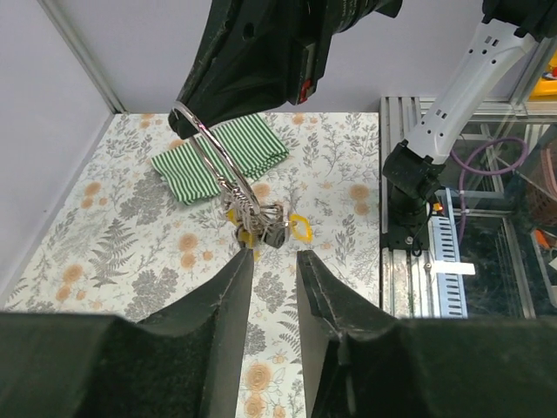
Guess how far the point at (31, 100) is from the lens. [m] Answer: 0.721 m
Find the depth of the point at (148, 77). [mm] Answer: 879 mm
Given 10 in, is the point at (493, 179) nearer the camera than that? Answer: no
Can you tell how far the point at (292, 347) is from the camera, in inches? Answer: 21.2 in
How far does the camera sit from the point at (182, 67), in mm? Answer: 839 mm
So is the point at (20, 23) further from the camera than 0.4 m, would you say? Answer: yes
